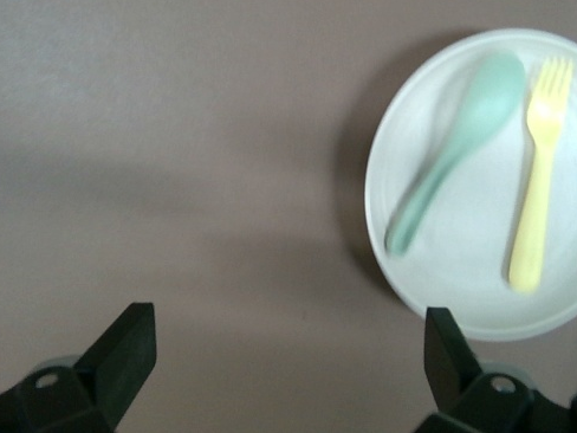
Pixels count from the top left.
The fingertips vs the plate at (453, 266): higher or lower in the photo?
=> The fingertips are lower in the photo.
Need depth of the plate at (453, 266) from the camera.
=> 0.318 meters or so.
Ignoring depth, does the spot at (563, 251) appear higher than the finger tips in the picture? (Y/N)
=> Y.
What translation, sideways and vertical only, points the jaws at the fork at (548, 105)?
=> Roughly 0.167 meters to the right and 0.085 meters up.
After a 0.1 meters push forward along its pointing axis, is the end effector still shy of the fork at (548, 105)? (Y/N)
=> Y
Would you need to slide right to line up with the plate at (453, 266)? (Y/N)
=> Y
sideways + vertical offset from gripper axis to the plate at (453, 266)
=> Aligning the claw with the plate at (453, 266) in the gripper's own frame takes 0.103 meters to the right and 0.026 meters down.
